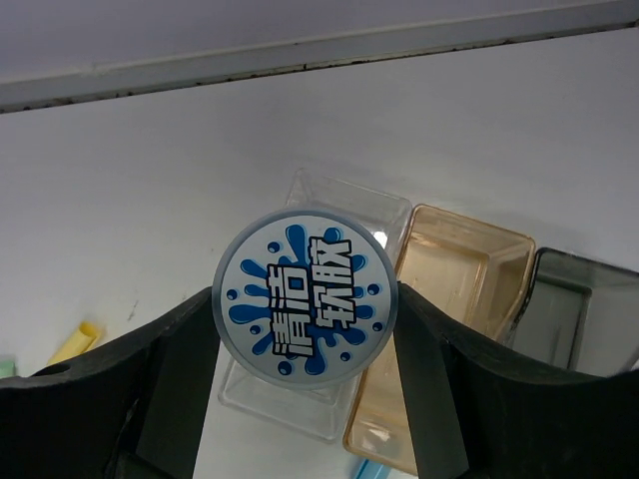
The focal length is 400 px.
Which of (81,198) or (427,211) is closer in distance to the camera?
(427,211)

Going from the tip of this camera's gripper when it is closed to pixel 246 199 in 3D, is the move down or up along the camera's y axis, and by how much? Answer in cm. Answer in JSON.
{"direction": "up", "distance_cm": 5.5}

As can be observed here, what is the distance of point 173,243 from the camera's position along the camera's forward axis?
326mm

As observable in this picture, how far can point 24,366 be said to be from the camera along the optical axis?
315 millimetres

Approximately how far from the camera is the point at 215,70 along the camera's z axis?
357 millimetres

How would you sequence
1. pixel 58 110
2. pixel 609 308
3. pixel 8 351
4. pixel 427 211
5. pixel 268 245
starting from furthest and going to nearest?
pixel 58 110 → pixel 8 351 → pixel 609 308 → pixel 427 211 → pixel 268 245

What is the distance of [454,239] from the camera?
0.270 m

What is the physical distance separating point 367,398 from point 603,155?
276 millimetres

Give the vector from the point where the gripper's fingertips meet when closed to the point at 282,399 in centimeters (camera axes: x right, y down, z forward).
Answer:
(-2.5, 10.2, 15.4)

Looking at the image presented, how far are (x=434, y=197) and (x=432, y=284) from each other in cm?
7.2

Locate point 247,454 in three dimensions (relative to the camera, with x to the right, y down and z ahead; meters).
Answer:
(-0.057, 0.161, 0.298)

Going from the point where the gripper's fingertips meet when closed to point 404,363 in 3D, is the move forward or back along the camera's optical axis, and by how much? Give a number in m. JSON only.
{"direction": "back", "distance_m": 0.024}

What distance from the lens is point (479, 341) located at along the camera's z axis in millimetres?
90

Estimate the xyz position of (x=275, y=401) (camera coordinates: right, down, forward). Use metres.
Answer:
(-0.036, 0.123, 0.303)

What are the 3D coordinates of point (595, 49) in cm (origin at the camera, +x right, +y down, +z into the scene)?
(23.8, -16.7, 33.8)

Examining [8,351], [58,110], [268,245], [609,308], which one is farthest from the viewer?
[58,110]

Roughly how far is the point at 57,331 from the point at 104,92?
0.214 meters

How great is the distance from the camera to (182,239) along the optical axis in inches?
12.83

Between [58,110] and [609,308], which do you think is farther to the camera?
[58,110]

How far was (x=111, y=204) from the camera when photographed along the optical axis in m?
0.334

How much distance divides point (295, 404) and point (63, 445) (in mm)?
261

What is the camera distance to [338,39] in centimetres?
35.7

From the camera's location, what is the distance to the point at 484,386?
64 millimetres

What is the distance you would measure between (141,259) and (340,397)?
0.642 feet

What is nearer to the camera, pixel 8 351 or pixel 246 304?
pixel 246 304

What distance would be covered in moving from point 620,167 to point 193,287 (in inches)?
14.28

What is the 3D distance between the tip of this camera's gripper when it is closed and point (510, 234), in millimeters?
161
